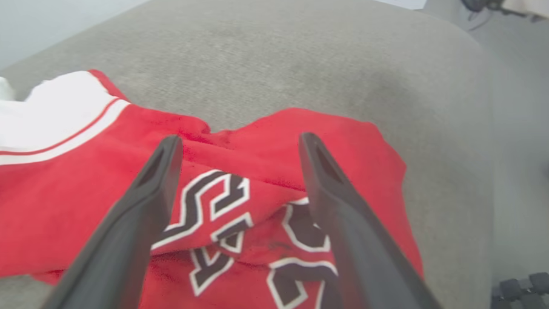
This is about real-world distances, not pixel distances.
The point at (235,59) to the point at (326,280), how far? 242 mm.
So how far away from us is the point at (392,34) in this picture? 389 mm.
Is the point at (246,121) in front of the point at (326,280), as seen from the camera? No.
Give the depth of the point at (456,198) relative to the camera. 226 mm.
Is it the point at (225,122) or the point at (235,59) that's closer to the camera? The point at (225,122).
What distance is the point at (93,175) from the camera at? 169 mm.
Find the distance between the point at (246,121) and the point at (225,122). 17 mm.
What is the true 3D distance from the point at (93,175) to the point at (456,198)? 247 mm.
